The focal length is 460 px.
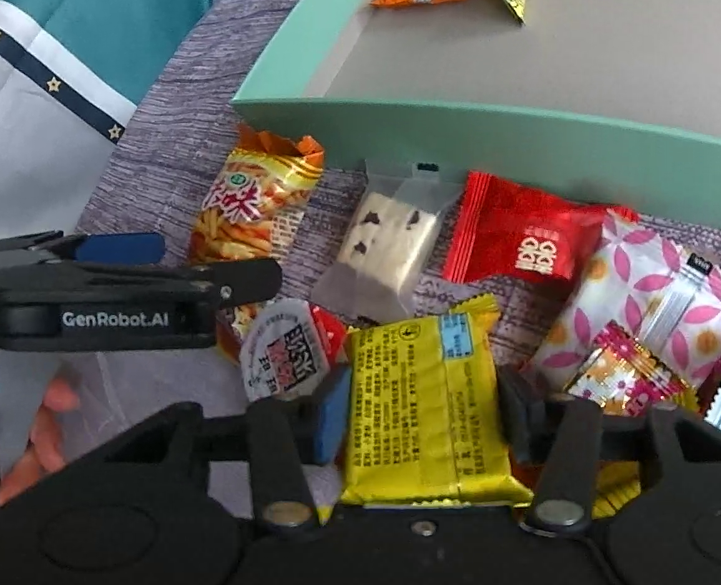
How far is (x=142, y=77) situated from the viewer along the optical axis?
431mm

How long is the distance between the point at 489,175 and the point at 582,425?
116mm

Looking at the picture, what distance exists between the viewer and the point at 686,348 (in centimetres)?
12.1

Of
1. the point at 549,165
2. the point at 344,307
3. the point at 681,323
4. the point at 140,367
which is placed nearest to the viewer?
the point at 681,323

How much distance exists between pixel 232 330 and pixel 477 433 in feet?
0.440

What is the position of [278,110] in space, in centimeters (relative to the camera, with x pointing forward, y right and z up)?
(18.6, -3.7, 7.7)

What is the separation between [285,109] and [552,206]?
11.6 centimetres

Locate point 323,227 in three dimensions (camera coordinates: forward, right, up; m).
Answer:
(0.216, -0.017, 0.030)

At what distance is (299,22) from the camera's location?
23.4 cm

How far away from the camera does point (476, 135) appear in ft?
0.478

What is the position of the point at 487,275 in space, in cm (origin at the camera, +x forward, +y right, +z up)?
(16.9, 4.8, 0.6)

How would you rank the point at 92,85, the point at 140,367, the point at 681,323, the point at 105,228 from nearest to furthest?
the point at 681,323 < the point at 140,367 < the point at 105,228 < the point at 92,85

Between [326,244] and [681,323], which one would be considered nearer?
[681,323]

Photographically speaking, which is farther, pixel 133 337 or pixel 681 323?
pixel 133 337

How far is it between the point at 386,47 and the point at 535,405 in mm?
234

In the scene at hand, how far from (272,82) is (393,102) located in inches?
4.49

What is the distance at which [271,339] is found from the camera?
0.196 metres

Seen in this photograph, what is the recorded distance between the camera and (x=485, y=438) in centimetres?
10.4

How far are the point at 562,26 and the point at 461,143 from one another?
116 millimetres

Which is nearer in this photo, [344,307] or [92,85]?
[344,307]

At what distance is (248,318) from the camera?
0.673 feet

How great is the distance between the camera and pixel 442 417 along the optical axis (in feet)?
0.367

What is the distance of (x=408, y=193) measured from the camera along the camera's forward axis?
0.192 m
